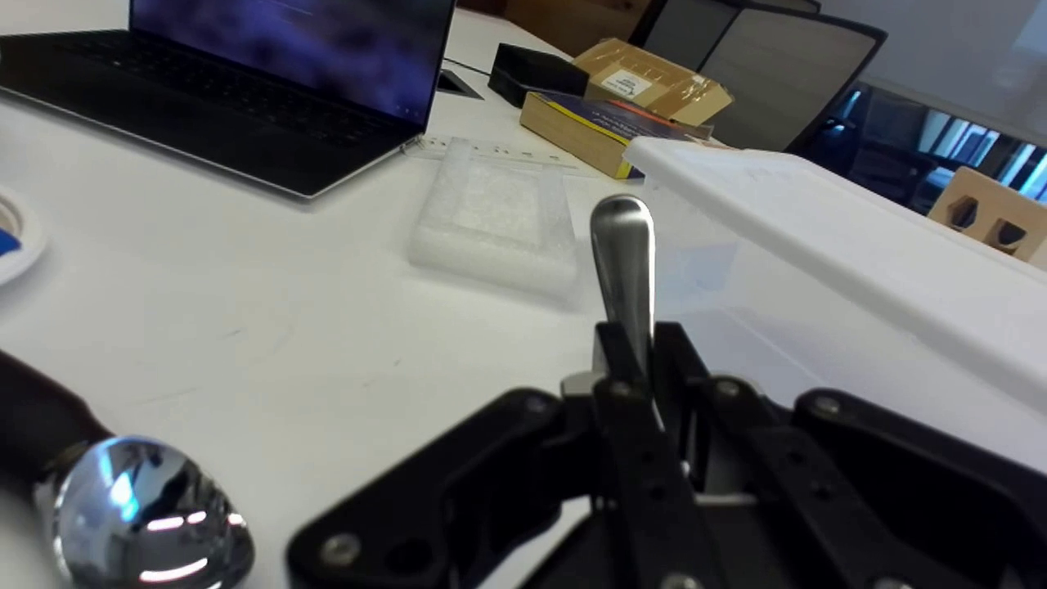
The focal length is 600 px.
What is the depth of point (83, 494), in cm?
17.2
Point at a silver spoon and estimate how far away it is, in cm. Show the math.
Pixel: (624, 249)
Endpoints: (599, 287), (654, 284)
Apparent span = sqrt((654 - 599)^2 + (287 - 284)^2) = 55 px
Actual span: about 1.6 cm
Depth = focal length * actual span / apparent span = 600 * 1.6 / 55 = 17.5 cm
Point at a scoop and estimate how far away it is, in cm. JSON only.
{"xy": [148, 516], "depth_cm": 17.5}
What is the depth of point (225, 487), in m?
0.225
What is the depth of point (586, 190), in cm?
68.1
